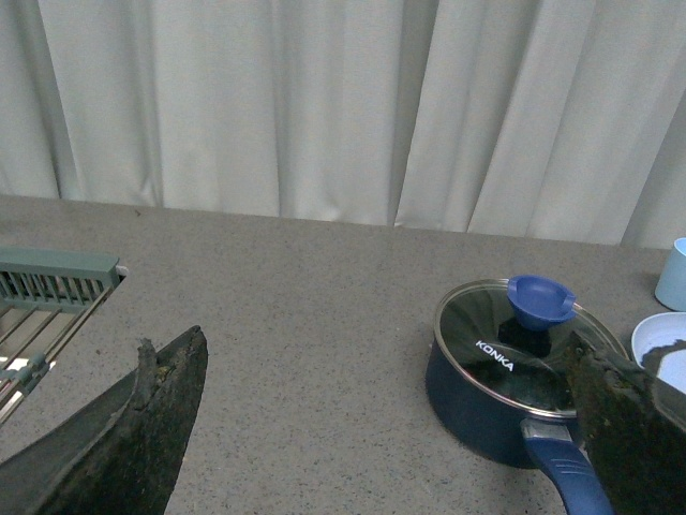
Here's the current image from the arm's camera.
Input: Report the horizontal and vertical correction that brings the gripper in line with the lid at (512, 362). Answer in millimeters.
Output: Right 133 mm; down 183 mm
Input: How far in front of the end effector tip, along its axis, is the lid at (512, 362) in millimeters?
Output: 189 mm
